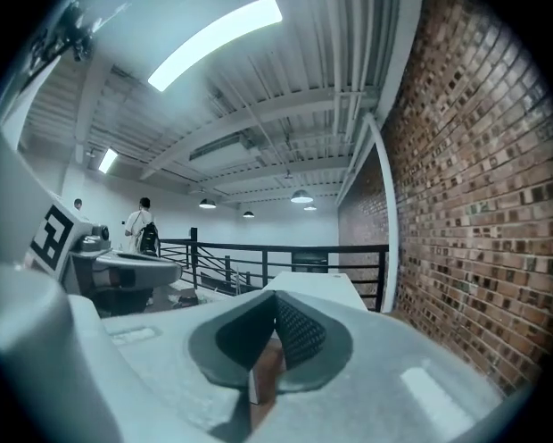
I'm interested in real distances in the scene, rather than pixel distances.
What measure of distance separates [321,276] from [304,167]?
287.7 cm

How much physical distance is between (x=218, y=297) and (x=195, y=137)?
2746 mm

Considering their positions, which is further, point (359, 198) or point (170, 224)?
point (170, 224)

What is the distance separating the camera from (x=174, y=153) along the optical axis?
2.158m

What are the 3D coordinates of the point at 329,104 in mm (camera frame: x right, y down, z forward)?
(654, -1448, 1286)

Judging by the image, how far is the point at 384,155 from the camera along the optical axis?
110.5cm

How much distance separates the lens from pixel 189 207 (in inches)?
182.76

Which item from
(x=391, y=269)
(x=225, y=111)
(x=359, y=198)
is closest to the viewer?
(x=391, y=269)

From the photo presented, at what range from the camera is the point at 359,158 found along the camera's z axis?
224.9 centimetres

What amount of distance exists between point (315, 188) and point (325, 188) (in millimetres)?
381

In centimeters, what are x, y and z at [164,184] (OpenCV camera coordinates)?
(-371.7, -123.3, 363.4)

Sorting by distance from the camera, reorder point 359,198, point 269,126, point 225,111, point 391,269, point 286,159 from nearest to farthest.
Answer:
point 391,269 → point 225,111 → point 269,126 → point 359,198 → point 286,159

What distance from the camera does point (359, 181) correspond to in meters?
2.596

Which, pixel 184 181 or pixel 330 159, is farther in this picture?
pixel 184 181

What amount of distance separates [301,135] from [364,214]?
1.947 metres

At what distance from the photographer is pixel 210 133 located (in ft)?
5.935

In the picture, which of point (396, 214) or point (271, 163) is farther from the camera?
point (271, 163)

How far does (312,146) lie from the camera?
2.573 metres

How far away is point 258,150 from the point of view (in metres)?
2.341

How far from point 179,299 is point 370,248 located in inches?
97.78

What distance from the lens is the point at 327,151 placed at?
2843 millimetres

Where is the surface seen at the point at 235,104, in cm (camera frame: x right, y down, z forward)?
(-61.1, -172.1, 157.6)

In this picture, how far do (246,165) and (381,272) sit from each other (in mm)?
3715
